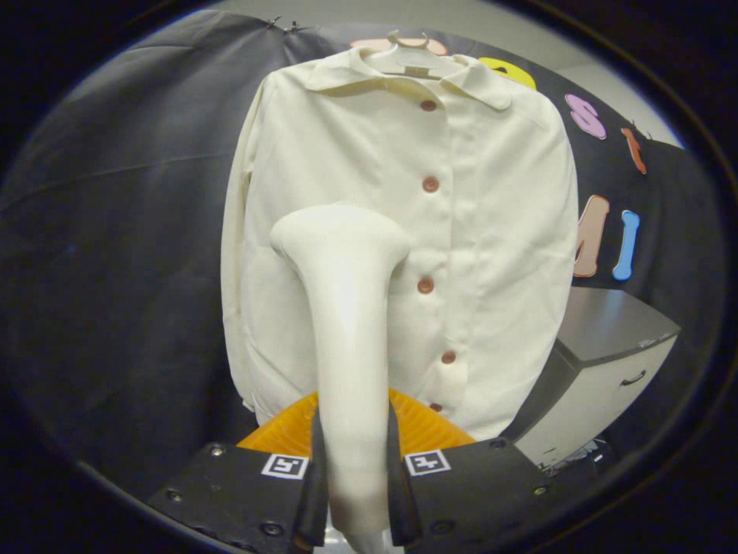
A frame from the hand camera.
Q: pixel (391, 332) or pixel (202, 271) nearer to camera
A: pixel (391, 332)
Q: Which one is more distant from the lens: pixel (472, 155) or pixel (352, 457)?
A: pixel (472, 155)
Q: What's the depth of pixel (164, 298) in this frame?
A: 11.2 in
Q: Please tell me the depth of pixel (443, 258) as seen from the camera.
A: 8.2 in
